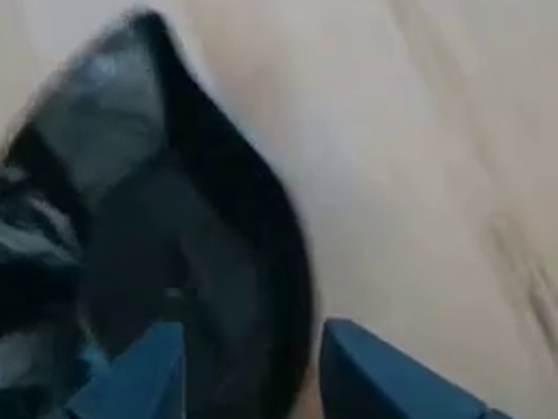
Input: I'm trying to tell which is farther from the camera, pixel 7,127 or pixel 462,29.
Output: pixel 7,127
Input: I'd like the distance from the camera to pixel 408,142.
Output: 0.13 m
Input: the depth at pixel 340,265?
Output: 0.14 m
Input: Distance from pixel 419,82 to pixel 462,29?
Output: 0.01 m
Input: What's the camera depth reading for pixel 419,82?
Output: 0.13 m
